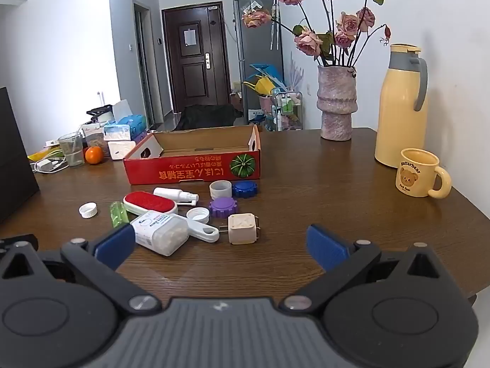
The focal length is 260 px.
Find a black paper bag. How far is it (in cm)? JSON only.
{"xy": [5, 175], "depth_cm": 52.8}
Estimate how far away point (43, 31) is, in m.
2.555
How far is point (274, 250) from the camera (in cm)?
38.0
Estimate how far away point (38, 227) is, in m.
0.475
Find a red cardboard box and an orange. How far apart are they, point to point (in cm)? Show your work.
Red cardboard box: at (212, 160), depth ≈ 59.2 cm
Orange: at (93, 154), depth ≈ 79.4 cm
Offset across the image ≈ 39.9 cm
Depth offset = 79.4 − 59.2 = 20.2 cm
Distance = √(offset across the image² + depth offset²) = √(39.9² + 20.2²) = 44.7 cm
